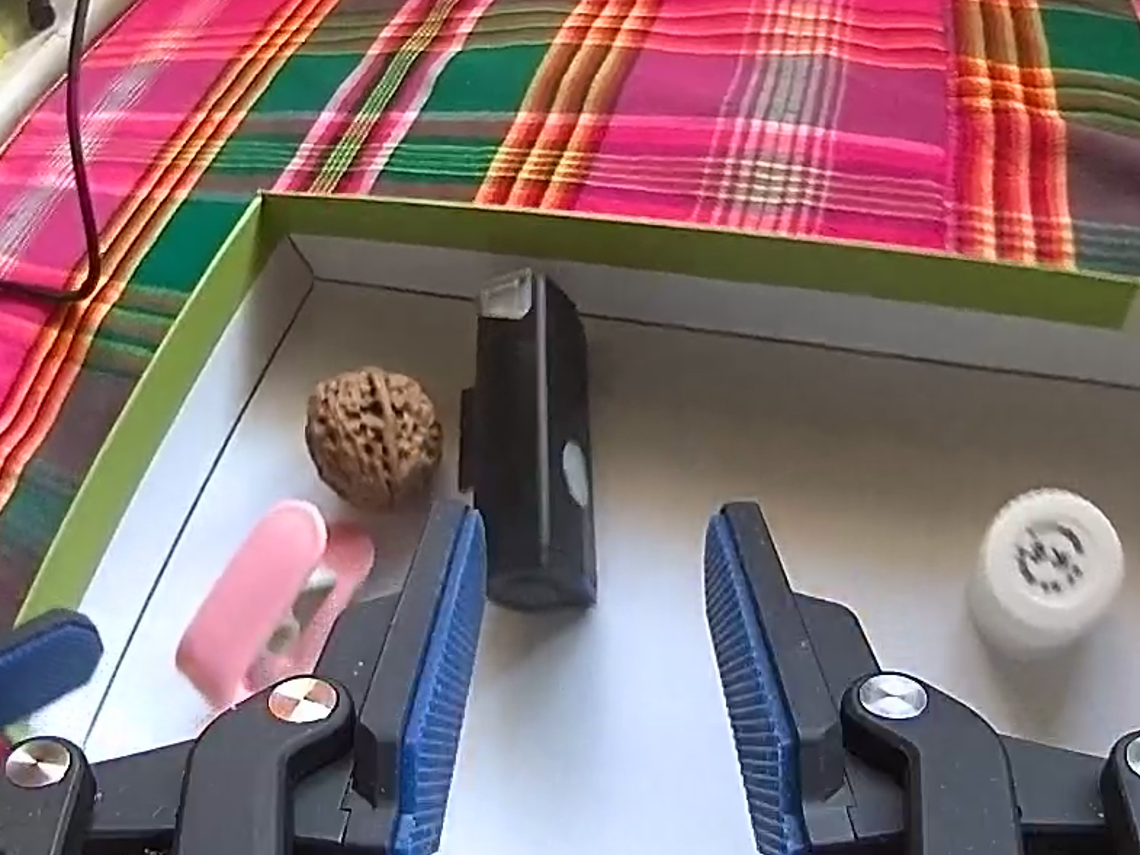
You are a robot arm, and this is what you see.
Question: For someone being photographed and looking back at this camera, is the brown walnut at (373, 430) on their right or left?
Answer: right

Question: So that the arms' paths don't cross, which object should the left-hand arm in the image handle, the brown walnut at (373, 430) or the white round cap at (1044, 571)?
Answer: the brown walnut

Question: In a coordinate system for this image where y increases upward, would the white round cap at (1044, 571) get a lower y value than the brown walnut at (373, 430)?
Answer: yes

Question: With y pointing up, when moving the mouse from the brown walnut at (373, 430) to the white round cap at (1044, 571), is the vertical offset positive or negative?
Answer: negative

